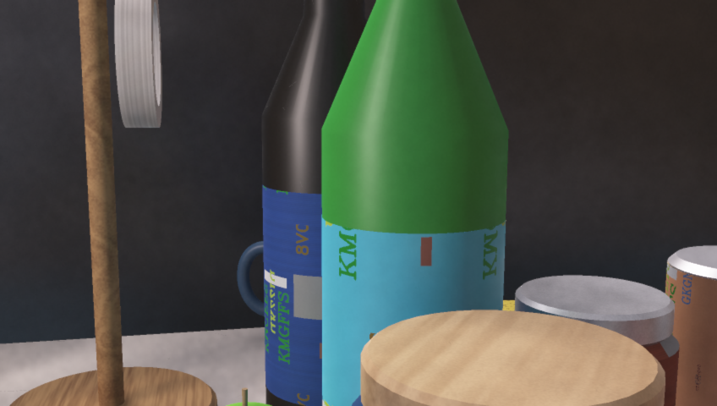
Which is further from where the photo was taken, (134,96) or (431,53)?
(134,96)

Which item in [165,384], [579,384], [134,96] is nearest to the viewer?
[579,384]

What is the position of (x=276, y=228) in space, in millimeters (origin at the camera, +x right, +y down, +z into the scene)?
(-42, 13, 411)

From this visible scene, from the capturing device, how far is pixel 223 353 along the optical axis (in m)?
0.608

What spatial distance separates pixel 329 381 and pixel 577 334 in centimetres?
12.7

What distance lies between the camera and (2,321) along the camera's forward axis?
74.5cm

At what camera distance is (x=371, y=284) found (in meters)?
0.308

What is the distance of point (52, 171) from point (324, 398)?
0.485 meters

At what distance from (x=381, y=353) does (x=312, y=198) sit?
184mm

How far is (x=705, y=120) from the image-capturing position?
34.12 inches

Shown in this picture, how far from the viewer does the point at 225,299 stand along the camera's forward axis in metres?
0.786

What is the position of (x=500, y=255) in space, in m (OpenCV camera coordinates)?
(0.057, 0.021, 0.323)

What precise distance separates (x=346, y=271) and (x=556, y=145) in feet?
1.861

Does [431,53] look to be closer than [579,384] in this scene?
No

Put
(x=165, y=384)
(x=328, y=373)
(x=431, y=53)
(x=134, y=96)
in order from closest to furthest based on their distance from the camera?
(x=431, y=53), (x=328, y=373), (x=165, y=384), (x=134, y=96)

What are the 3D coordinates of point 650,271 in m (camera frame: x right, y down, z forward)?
(0.318, 0.075, 0.882)

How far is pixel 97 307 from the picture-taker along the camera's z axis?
1.529ft

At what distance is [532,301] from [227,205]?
464 mm

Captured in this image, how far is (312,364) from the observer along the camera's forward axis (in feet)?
1.346

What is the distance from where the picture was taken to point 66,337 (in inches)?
29.90

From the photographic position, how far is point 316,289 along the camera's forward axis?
40.3 centimetres

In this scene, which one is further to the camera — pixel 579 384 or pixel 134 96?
pixel 134 96

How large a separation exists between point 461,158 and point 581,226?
1.942 ft
